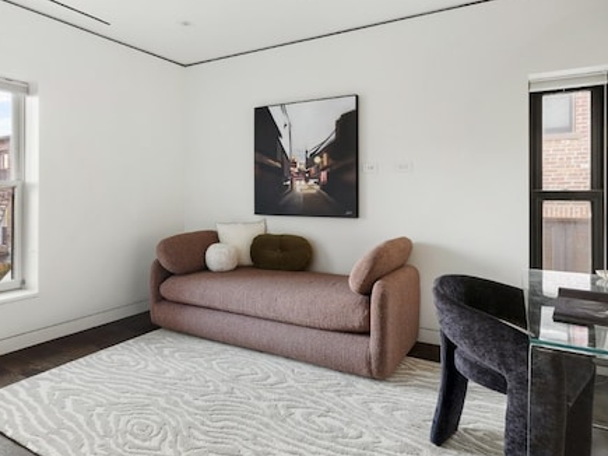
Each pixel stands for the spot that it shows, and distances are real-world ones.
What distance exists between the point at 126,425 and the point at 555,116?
344cm

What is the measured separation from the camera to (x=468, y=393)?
257 centimetres

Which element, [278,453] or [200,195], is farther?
[200,195]

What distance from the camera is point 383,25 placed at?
3.36m

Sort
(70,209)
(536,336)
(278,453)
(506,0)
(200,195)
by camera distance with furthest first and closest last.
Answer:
(200,195) > (70,209) > (506,0) > (278,453) > (536,336)

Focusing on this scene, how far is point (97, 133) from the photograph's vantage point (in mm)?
3629

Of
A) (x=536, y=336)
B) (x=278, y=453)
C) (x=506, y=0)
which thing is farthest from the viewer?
(x=506, y=0)

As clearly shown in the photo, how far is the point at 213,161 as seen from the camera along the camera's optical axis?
4.37m

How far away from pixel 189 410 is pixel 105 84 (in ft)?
9.62

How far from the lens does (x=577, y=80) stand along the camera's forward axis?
2892mm

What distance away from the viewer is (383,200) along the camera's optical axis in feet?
11.4

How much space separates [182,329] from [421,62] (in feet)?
9.57

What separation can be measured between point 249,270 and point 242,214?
74cm

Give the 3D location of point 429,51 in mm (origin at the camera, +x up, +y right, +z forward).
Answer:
(1407, 995, 3187)

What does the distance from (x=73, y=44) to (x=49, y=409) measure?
284 centimetres

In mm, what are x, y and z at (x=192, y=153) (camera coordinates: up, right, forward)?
(841, -1250, 4510)

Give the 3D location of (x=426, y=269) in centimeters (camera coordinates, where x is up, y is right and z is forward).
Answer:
(-32, 98, 332)

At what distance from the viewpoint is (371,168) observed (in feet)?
11.5

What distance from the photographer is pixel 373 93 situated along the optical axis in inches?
136

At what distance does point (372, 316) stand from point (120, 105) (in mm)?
3019

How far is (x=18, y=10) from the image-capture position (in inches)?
118

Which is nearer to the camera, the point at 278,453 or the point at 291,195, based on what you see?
the point at 278,453

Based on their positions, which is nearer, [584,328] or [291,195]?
[584,328]
